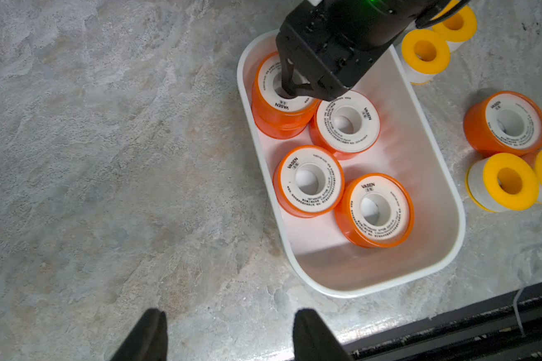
During a right-to-left gripper sweep in the camera's view, is the orange plastic spool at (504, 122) reached before or after the gripper's present spot? Format: JSON
=> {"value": "before"}
In an image editor, if I drag the orange plastic spool horizontally until it overlaps the gripper, which direction, left or right, do I drag? Format: JSON
=> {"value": "left"}
If the yellow roll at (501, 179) were moved to the opposite side of the gripper, would it then be to the left of the gripper from the camera's view? Format: JSON
=> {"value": "yes"}
If a wipe transition reveals the image starting from the left edge, is the gripper revealed before or after the yellow roll? Format: JSON
=> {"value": "before"}
